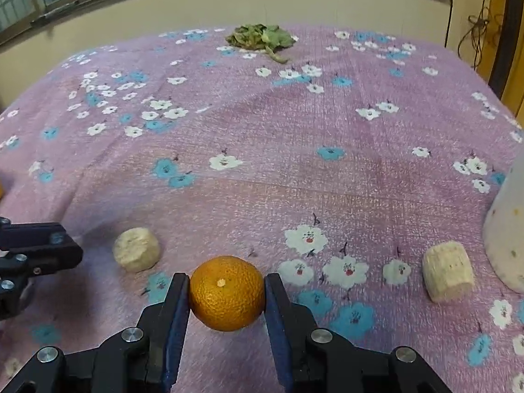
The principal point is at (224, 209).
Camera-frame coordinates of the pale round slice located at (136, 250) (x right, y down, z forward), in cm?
-5.4, 2.7, 17.2
